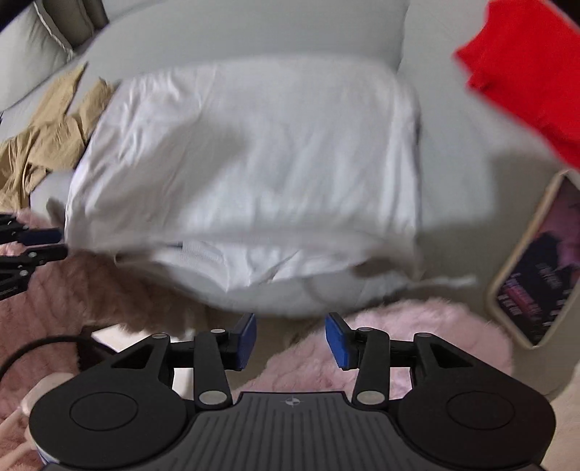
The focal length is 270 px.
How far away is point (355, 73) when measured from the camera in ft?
0.843

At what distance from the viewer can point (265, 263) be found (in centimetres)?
24.4

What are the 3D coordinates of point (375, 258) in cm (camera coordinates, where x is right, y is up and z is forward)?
(7.4, -0.5, 24.1)

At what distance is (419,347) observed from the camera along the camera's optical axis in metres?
0.078

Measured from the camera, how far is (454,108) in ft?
0.721

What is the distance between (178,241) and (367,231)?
0.183 m

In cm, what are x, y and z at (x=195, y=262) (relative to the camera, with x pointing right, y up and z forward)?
(-9.8, -0.9, 25.6)

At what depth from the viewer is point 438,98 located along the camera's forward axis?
23.2 centimetres

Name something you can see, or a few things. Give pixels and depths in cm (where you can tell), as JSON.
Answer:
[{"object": "white garment", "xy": [246, 159], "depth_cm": 25.1}, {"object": "phone", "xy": [536, 268]}, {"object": "grey sofa", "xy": [463, 202], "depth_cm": 21.3}, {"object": "piped cushion", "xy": [43, 36]}, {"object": "pink fluffy fabric", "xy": [423, 320]}]

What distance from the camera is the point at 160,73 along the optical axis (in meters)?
0.304

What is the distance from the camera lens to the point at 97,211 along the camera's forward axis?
0.277m

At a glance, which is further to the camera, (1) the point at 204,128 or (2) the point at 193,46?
(2) the point at 193,46

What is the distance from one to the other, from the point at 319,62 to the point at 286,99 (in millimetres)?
77

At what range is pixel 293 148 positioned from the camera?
9.71 inches

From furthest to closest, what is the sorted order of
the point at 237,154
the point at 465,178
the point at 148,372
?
1. the point at 237,154
2. the point at 465,178
3. the point at 148,372

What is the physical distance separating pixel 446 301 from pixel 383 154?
0.153 metres

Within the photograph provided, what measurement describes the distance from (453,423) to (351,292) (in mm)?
215

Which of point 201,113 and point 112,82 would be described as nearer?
point 201,113
